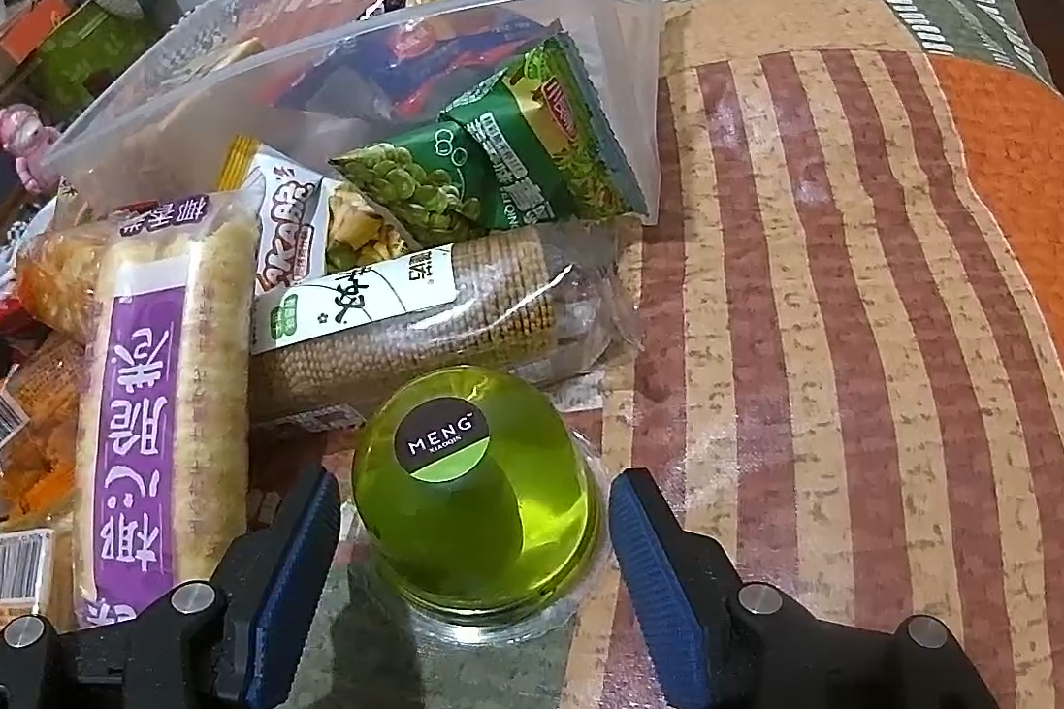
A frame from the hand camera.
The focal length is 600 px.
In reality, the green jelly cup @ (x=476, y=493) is 1.6 inches wide.
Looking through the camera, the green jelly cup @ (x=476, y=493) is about 3.8 inches away.
